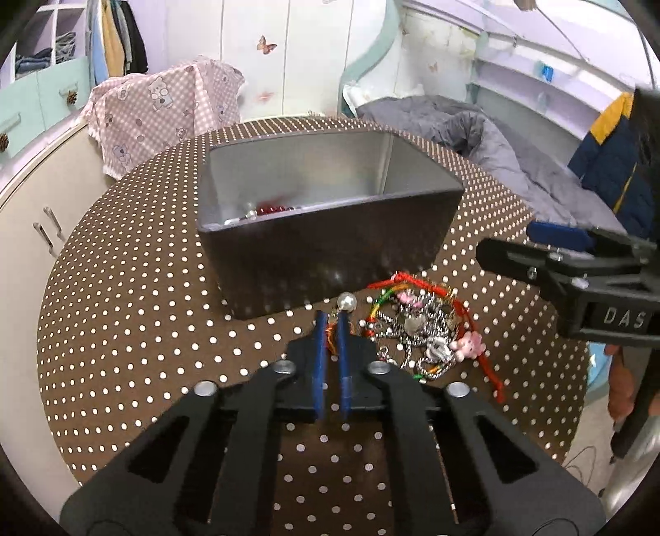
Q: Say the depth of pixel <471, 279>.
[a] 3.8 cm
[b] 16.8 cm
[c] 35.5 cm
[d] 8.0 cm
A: b
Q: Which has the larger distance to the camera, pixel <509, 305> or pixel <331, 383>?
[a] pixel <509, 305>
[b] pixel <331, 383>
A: a
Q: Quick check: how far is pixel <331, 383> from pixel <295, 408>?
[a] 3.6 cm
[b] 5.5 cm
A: b
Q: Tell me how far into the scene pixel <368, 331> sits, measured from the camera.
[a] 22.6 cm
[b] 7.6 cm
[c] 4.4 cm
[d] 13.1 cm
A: d
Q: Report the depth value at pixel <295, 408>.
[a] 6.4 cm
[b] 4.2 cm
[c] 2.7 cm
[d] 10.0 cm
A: a
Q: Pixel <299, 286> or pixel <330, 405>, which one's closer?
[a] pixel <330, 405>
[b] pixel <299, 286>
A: a
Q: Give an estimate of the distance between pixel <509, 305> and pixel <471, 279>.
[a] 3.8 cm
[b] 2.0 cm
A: a
